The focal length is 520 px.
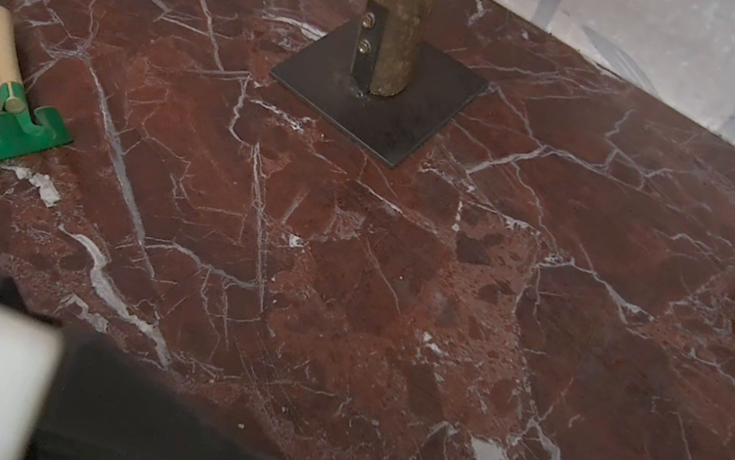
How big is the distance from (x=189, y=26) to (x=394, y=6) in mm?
208

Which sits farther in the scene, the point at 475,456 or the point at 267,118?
the point at 267,118

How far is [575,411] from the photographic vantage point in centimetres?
34.0

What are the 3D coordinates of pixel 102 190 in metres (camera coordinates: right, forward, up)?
(-0.196, 0.366, 0.027)

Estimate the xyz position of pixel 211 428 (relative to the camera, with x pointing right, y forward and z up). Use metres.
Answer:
(-0.033, 0.108, -0.039)

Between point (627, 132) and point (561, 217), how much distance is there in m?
0.12

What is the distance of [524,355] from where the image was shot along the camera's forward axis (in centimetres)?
35.4

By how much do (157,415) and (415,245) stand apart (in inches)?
11.65

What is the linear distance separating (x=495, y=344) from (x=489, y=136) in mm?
181

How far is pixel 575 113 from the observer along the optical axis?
1.627 ft

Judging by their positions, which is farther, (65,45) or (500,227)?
(65,45)

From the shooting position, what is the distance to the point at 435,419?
0.32 meters

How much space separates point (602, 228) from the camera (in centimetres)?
42.6

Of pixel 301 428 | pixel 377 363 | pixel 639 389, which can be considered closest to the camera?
pixel 301 428

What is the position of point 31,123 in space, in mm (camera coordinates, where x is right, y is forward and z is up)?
(-262, 381, 77)

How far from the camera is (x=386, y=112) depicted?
17.84 inches

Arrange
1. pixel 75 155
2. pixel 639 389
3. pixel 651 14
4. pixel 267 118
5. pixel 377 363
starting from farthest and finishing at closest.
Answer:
pixel 651 14 > pixel 267 118 > pixel 75 155 > pixel 639 389 > pixel 377 363

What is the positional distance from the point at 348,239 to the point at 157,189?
0.14 metres

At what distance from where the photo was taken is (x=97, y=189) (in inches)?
14.45

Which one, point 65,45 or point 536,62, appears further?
point 536,62

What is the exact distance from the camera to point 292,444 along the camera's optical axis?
297 millimetres

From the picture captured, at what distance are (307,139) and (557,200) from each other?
0.20m

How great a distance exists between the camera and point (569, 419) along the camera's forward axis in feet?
1.10
